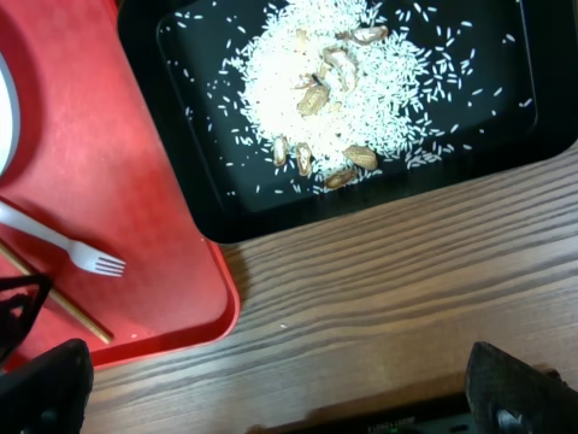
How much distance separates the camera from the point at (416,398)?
about 372 mm
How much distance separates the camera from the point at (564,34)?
about 238 mm
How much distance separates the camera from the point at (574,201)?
about 296 mm
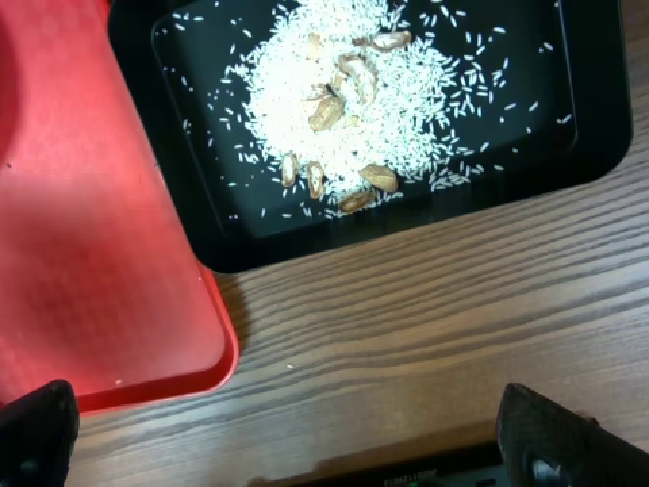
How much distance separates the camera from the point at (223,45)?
about 285 mm
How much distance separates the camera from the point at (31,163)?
about 320 mm
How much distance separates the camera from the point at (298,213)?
about 318 mm
